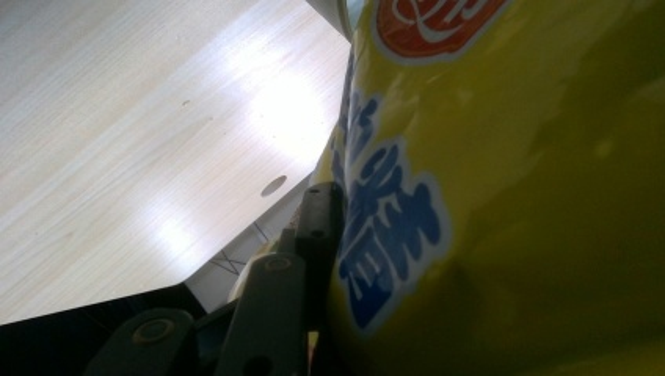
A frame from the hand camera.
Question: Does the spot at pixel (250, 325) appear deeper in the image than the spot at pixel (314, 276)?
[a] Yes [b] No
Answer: [b] No

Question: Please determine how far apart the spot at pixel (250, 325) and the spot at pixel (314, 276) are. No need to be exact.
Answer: 0.03 metres

